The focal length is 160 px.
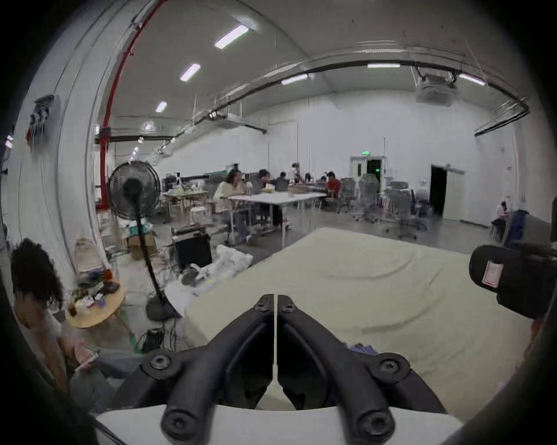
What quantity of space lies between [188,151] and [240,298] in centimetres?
1035.8

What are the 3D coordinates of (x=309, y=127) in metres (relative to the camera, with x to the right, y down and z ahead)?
(1.521, -4.742, 7.176)

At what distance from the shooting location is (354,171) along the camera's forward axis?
6527 millimetres

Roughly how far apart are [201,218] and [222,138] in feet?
26.242

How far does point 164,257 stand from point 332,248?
6.836 ft

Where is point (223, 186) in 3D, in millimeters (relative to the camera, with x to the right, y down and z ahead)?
(-814, -551, 2312)

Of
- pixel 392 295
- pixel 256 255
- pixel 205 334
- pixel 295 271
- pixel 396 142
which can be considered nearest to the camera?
pixel 205 334

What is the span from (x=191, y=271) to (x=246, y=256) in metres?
0.354

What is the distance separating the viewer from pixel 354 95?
545.4cm

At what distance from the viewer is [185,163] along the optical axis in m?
8.491

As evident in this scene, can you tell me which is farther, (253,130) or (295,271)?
(253,130)

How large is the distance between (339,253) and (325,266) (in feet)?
0.703

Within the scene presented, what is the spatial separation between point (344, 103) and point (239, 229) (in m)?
7.464

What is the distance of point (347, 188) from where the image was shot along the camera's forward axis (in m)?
5.134

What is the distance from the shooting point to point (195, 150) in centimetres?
844.3

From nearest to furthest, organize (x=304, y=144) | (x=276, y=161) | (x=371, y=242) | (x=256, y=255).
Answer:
(x=371, y=242)
(x=256, y=255)
(x=304, y=144)
(x=276, y=161)

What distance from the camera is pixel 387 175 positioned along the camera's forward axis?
5728 mm

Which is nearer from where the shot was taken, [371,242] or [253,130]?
[371,242]

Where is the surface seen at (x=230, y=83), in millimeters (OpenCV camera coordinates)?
(-1861, -5447, 4714)

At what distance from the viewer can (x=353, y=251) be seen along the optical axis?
1069mm

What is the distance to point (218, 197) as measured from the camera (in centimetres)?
219.3

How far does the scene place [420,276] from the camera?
2.206ft

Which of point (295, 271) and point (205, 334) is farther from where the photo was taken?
point (295, 271)
